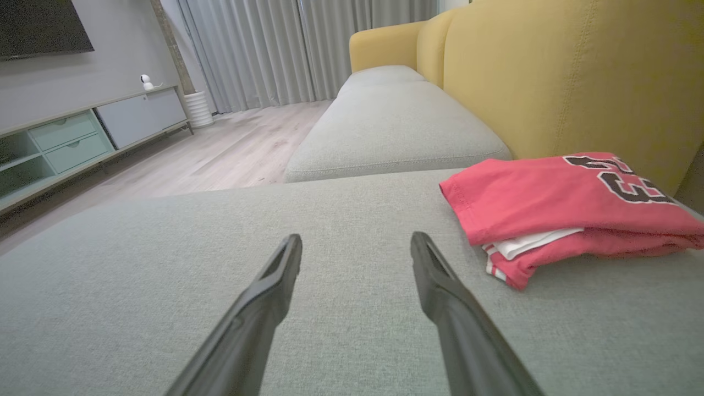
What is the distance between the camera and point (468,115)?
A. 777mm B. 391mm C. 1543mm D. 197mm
A. 777mm
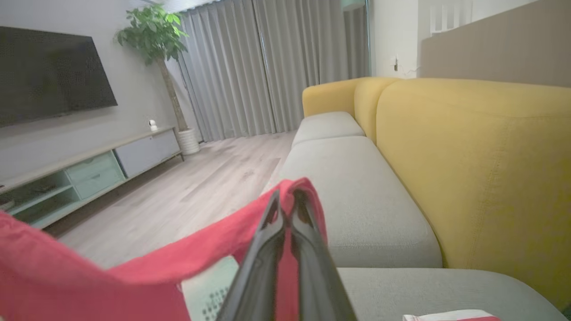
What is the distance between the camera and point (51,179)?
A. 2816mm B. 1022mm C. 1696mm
C. 1696mm
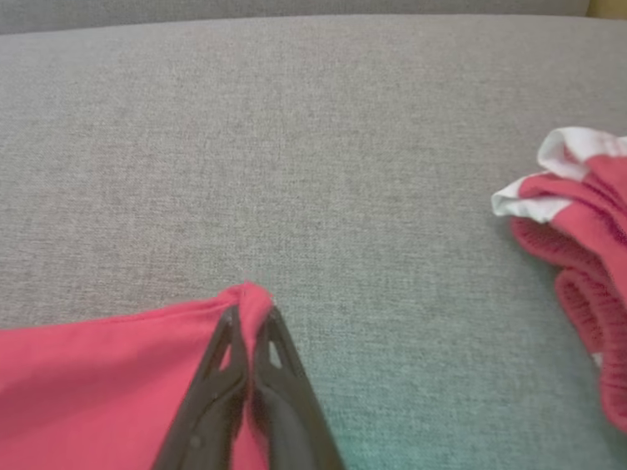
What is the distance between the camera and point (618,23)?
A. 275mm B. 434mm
A. 275mm
